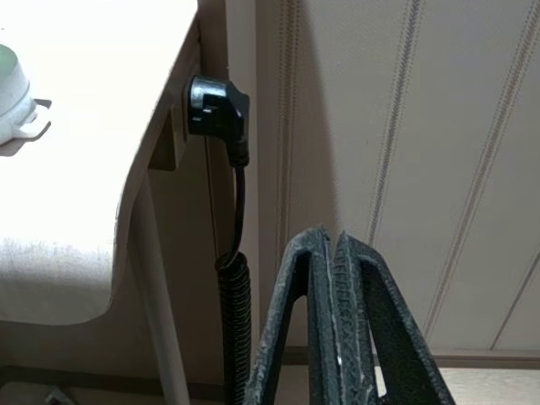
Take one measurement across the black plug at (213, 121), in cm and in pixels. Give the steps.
True size ≈ 3.3 cm
Edge pixels: (188, 121), (246, 122)
Size in the image = sqrt((246 - 188)^2 + (122 - 121)^2) = 58 px
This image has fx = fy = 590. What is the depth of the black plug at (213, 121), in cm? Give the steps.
Depth = focal length * true size / size in the image = 590 * 3.3 / 58 = 33.6 cm
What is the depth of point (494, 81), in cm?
56.1
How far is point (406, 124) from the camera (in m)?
0.601
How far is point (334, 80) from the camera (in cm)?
56.1
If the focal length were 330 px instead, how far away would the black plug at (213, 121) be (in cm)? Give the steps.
Depth = focal length * true size / size in the image = 330 * 3.3 / 58 = 18.8 cm
